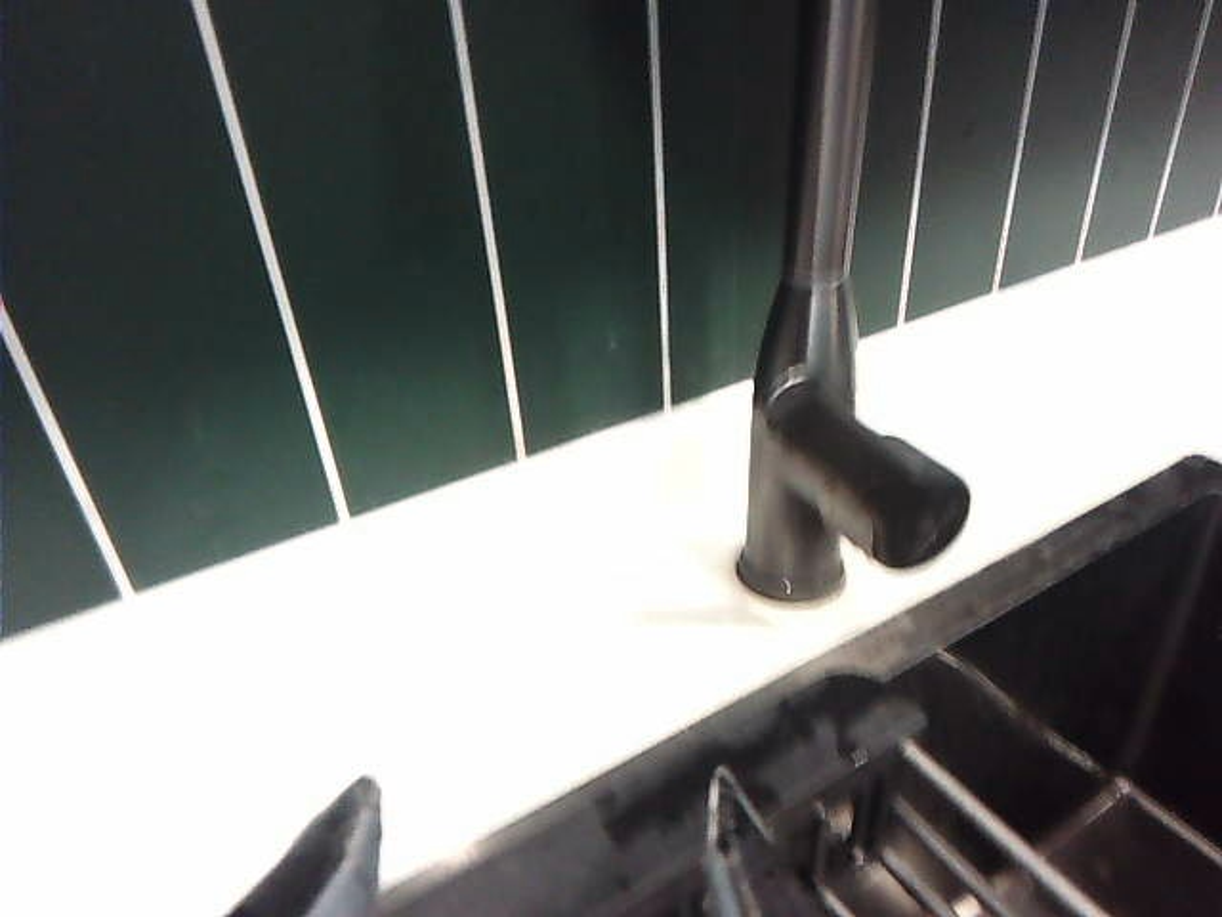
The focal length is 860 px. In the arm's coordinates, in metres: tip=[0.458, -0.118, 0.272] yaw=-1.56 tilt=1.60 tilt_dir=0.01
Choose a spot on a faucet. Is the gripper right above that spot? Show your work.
Faucet: at (812, 383)
Where the gripper would land: below the picture
Error right in the picture ≈ 0.071 m
Error up in the picture ≈ 0.234 m
Picture right, in the arm's axes = (cos(yaw), sin(yaw)) = (cos(-1.56), sin(-1.56)) = (0.011, -1.000)
Picture up, in the arm's axes = (-sin(yaw), cos(yaw)) = (1.000, 0.011)
Move = error right * picture right + error up * picture up = 0.071 * (0.011, -1.000) + 0.234 * (1.000, 0.011) = (0.235, -0.068) m
New position = tip + move = (0.458, -0.118) + (0.235, -0.068) = (0.693, -0.186) m
Distance to move = sqrt(0.235^2 + (-0.068)^2) = 0.245 m
Lined up (within 0.02 m)? 0.245 >= 0.02, so no
